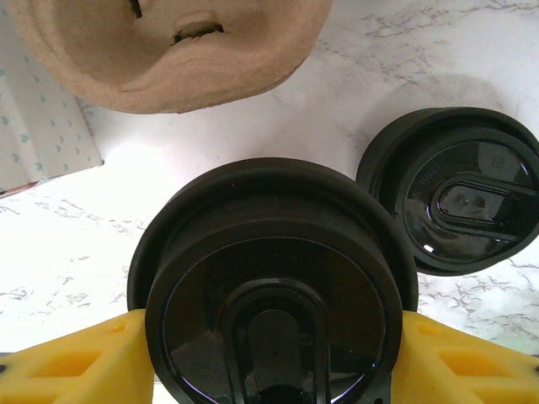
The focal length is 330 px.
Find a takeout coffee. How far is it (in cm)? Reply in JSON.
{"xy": [274, 277], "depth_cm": 7.9}
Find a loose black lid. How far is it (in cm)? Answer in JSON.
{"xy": [454, 188], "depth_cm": 15.9}
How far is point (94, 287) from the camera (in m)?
0.218
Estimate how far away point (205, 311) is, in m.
0.083
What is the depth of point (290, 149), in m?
0.197
